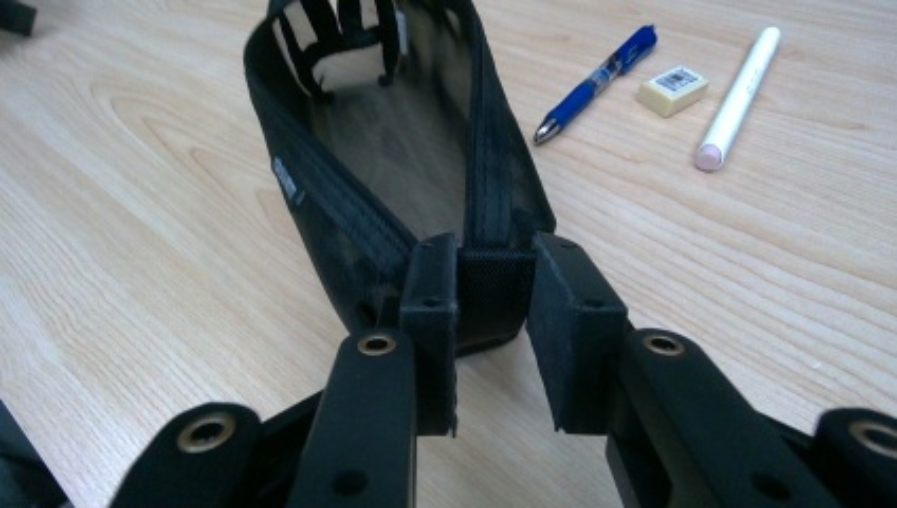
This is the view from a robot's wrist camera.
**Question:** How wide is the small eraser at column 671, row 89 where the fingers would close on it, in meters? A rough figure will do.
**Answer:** 0.02 m

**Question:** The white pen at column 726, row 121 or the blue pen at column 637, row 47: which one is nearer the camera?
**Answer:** The white pen

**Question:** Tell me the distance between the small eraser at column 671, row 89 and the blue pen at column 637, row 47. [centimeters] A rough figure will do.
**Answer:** 6 cm

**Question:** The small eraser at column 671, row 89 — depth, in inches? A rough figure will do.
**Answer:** 10 in

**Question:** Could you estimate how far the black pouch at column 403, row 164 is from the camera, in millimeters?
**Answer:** 238 mm

